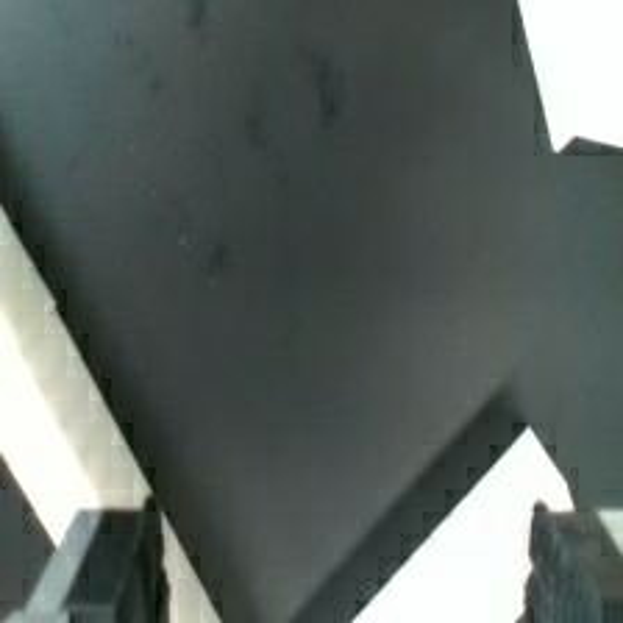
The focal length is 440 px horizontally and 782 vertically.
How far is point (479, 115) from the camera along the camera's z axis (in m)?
0.18

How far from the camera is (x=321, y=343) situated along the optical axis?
7.67 inches

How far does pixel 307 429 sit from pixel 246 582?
53 mm

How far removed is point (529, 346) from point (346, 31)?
0.374ft

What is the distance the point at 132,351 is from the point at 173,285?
0.03 metres

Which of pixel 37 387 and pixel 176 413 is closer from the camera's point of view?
pixel 37 387

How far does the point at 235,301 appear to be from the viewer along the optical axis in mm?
190

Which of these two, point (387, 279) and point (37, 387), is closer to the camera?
point (37, 387)

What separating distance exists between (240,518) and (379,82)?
0.13 metres

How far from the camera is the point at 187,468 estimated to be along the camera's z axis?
0.659ft

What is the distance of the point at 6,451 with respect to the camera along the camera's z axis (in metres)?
0.16

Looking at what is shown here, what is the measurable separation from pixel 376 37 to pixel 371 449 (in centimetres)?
10.2

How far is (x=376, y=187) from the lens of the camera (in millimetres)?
185

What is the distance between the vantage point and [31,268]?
0.589 feet

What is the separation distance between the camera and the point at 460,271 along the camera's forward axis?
193 millimetres

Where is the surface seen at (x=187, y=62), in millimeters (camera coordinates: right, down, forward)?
(-50, -54, 173)

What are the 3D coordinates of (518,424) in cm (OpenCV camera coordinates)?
(9.5, 3.1, 20.6)

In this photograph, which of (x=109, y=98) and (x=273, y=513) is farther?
(x=273, y=513)

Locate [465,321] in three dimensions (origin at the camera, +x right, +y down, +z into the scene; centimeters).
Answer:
(6.7, 0.4, 19.7)

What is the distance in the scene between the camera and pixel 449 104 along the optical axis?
0.18 meters

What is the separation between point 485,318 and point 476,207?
0.03 m
